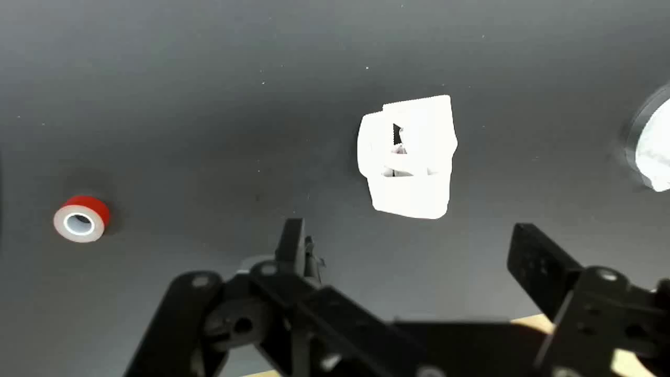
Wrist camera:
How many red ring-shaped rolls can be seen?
One

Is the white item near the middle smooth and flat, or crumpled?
Crumpled

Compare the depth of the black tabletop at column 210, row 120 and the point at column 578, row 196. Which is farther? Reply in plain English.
Comparing the black tabletop at column 210, row 120 with the point at column 578, row 196, the object at greater depth is the point at column 578, row 196.

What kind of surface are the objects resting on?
They are on a plain, dark grey or black surface.

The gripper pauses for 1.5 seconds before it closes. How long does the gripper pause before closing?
1.5 seconds

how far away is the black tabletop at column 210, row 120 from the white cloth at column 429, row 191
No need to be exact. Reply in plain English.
The real-world distance between the white cloth at column 429, row 191 and the black tabletop at column 210, row 120 is approximately 27 cm.

